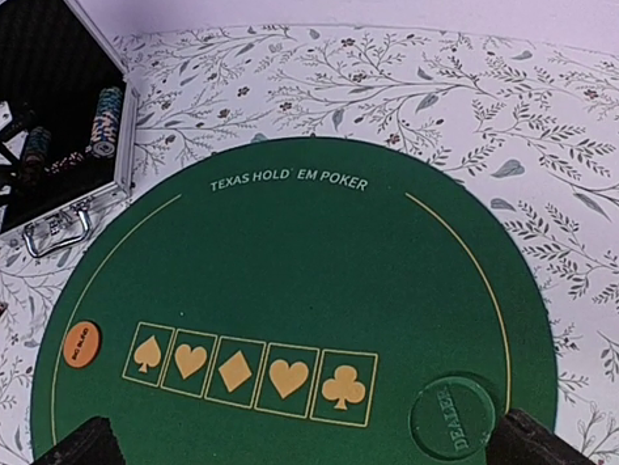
In the comparison between the spot at (x=317, y=326) and the spot at (x=185, y=123), the closer to the camera is the spot at (x=317, y=326).
Judging by eye, the spot at (x=131, y=271) is 42.9cm from the camera.
Seen from the camera, the spot at (x=176, y=174) lies at a depth of 48.2cm.
The spot at (x=316, y=172) is at a depth of 42.7cm.
The estimated depth of the spot at (x=190, y=75) from the camera is 58.7cm.
The distance from the camera to the spot at (x=363, y=294) comes out to 34.9cm.
The spot at (x=316, y=172) lies at a distance from the spot at (x=363, y=294) of about 13.7cm.
